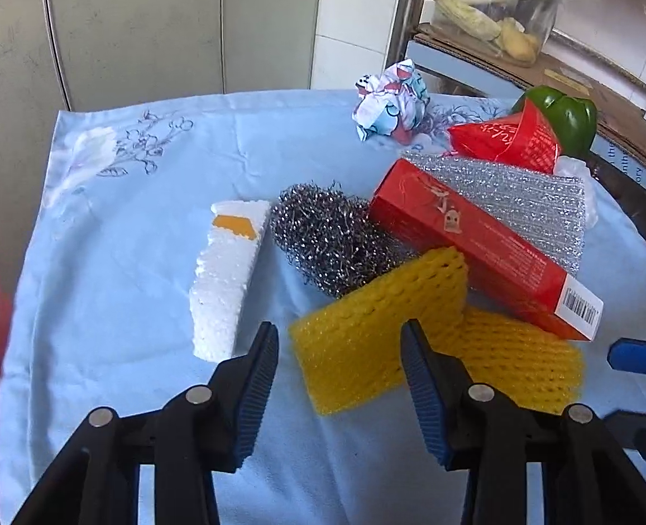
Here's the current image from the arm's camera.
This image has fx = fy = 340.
Looking at the light blue cloth at 132,211 and the red carton at 478,250, what sits nearer the lens is the red carton.
Looking at pixel 81,371 and the red packet at 506,138, what sits nearer the lens is pixel 81,371.
Looking at the white foam chunk at 227,278 and pixel 176,456, what sits nearer the lens is pixel 176,456.
Looking at pixel 465,1 and the silver padded sheet at 517,200, what sits nearer the lens is the silver padded sheet at 517,200.
Looking at pixel 130,310 and pixel 246,186, what sits nearer the lens is pixel 130,310.
The distance of the white foam chunk at 227,278 from the red packet at 506,138 is about eighteen centimetres.
